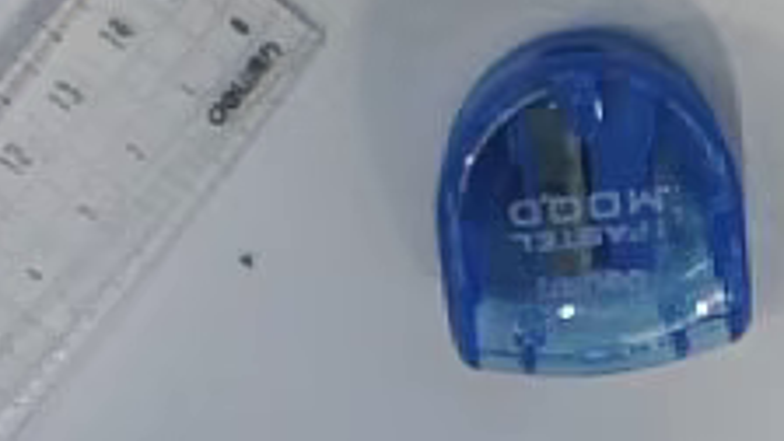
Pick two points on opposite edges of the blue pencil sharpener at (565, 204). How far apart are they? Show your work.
Physical size ≈ 3.5 cm
Endpoints: (440, 218), (740, 185)
Apparent size = √((740 − 440)² + (218 − 185)²) = 302 px
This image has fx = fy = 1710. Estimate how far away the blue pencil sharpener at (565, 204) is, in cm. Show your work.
Depth = focal length × physical size ÷ apparent size = 1710 × 3.5 ÷ 302 = 19.8 cm
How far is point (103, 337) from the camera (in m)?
0.219
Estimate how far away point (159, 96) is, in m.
0.210
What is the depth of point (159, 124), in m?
0.211
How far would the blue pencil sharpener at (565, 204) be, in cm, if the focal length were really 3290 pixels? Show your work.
Depth = focal length × physical size ÷ apparent size = 3290 × 3.5 ÷ 302 = 38.1 cm
